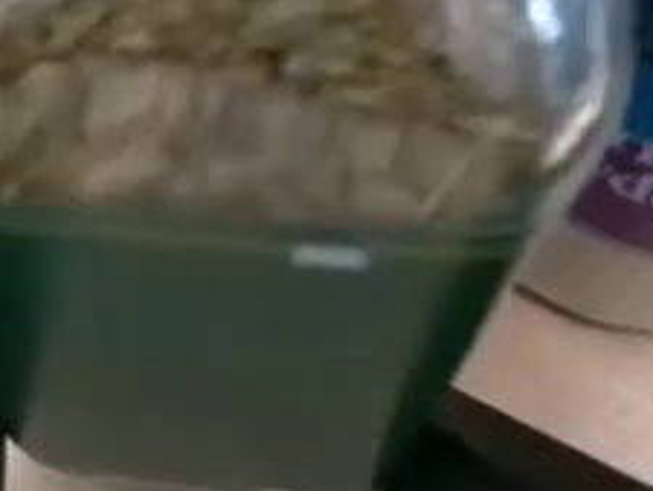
In this image, which is closer: the green label at pixel 187,352 or the surface at 605,419?

green label at pixel 187,352

From the camera, how far is the surface at 552,367, in centimetres? A rough figure will do. Just the number.

12

What's the 3D distance the surface at 384,428 to the green label at pixel 187,352, in centimetres? A rough figure will do. Just the number.

2

